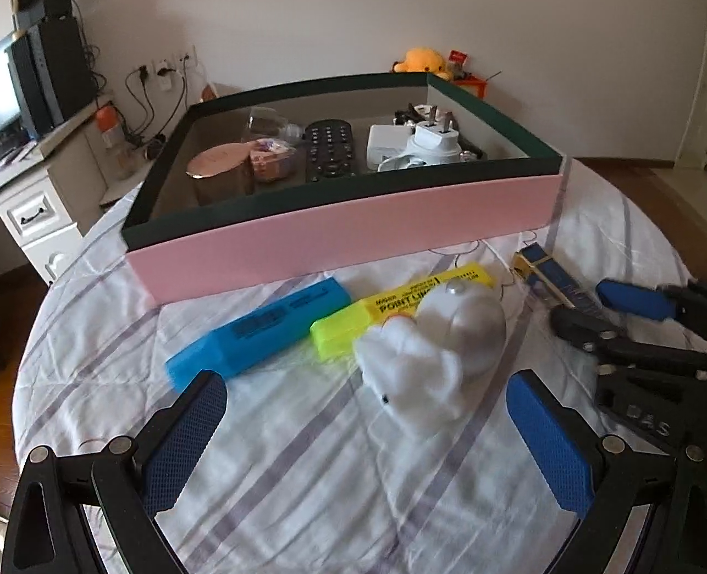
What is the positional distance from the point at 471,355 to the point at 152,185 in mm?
220

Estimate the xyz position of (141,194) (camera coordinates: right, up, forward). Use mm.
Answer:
(-136, 57, 179)

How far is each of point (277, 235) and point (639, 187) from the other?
8.121ft

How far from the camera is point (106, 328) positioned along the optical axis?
0.174 metres

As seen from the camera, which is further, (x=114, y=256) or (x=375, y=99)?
(x=375, y=99)

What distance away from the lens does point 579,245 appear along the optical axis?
20.1 cm

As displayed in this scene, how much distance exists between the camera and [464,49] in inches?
42.73

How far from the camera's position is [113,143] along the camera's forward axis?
0.804 meters

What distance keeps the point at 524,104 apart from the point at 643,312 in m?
1.620

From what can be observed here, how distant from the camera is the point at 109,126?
2.481 ft

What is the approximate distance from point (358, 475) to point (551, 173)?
0.683 ft

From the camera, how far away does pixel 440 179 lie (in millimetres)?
175

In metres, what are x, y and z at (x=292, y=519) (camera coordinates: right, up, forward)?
(-0.025, -0.092, 0.109)

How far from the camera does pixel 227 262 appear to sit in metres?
0.180

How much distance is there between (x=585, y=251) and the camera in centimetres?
19.8

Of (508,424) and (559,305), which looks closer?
(508,424)

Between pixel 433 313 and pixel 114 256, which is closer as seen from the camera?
pixel 433 313
